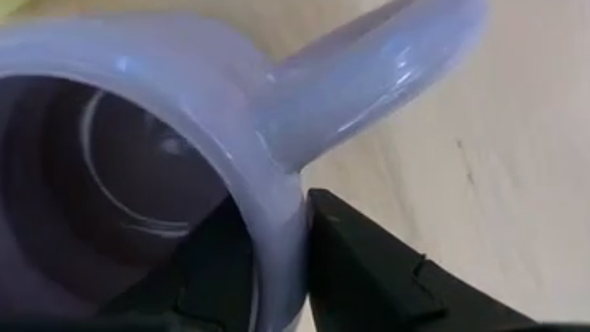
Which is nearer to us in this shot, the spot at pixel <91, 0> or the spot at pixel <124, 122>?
spot at pixel <124, 122>
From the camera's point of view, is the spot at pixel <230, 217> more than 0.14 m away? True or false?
False.
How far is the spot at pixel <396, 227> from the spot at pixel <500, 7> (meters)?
0.103
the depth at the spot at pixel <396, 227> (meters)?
0.248
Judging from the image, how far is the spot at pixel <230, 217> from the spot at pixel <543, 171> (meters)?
0.195
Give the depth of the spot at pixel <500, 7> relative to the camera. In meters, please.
0.225
